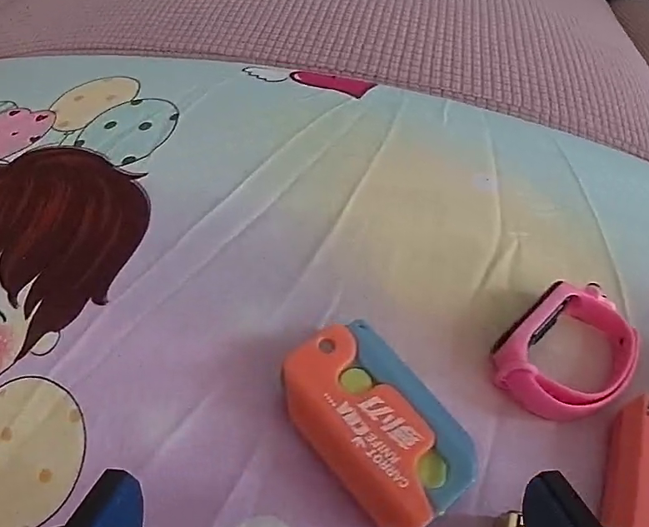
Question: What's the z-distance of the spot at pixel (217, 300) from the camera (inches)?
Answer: ~7.7 in

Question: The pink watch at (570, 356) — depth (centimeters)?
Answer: ~18.8 cm

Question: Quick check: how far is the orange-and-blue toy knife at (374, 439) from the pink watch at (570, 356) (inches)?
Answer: ~3.7 in

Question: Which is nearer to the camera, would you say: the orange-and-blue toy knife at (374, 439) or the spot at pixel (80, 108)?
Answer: The orange-and-blue toy knife at (374, 439)

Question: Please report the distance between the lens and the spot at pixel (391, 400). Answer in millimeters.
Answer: ~155 mm

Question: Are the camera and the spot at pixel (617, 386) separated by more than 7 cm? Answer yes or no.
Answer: Yes

